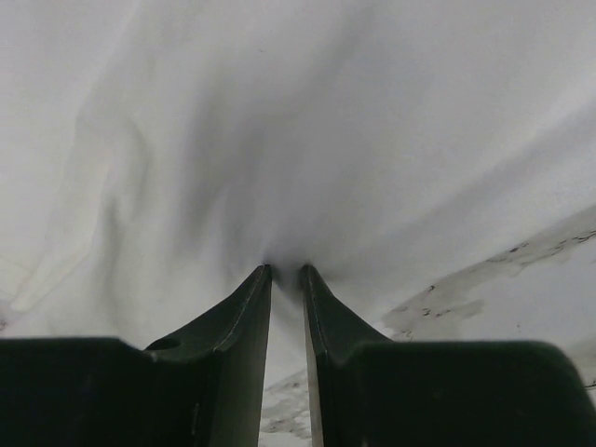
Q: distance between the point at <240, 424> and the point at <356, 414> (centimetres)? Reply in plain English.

Approximately 5.8 centimeters.

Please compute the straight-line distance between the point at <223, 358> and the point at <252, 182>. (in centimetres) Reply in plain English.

Roughly 7.7 centimeters in a straight line.

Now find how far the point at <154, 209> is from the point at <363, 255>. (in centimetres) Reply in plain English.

The distance is about 8.5 centimeters.

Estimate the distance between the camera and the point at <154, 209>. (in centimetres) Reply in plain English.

It's roughly 14.5 centimeters from the lens.

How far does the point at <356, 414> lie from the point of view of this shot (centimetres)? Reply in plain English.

Estimated at 3.4 centimeters.

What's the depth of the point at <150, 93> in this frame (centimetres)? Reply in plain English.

Close to 11.9 centimeters.

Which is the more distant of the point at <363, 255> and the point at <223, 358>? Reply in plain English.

My answer is the point at <363, 255>.

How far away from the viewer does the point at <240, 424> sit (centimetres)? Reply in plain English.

Approximately 8.1 centimeters.

